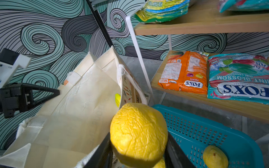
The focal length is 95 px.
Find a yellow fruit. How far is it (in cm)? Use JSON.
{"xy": [138, 133], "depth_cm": 7.0}
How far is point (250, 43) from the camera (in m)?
0.39
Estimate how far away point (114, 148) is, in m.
0.07
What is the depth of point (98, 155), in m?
0.07
